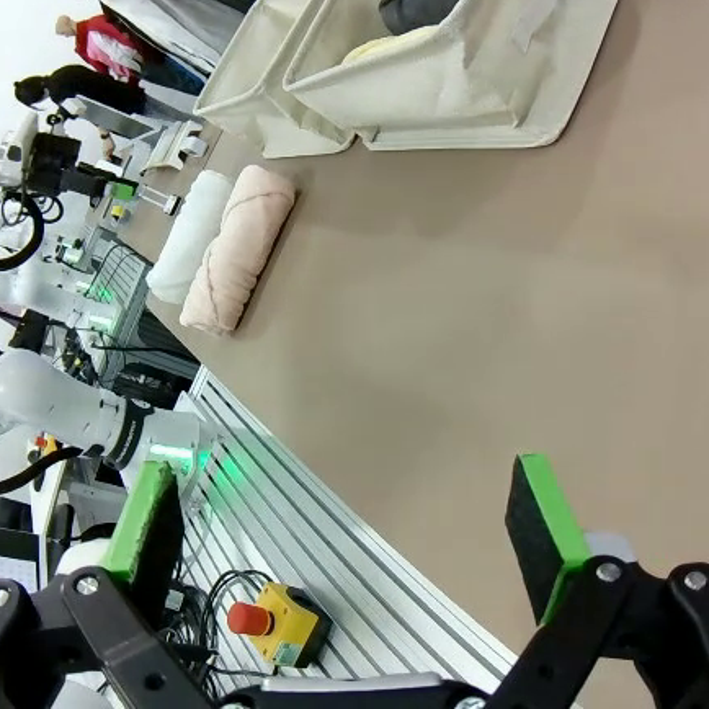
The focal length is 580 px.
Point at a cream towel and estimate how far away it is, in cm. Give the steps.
Position in the image: (262, 198)
Edges: (204, 330), (273, 173)
Apparent size = sqrt((273 - 204)**2 + (330 - 173)**2) = 171 px
True size ~ 21.1 cm
Depth = focal length * true size / apparent size = 580 * 21.1 / 171 = 71.6 cm
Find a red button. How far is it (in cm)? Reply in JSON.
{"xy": [247, 619], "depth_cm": 59.6}
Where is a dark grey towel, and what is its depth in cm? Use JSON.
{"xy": [419, 2], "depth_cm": 48.9}
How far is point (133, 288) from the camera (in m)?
2.036
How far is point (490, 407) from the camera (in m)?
0.374
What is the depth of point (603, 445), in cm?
29.9
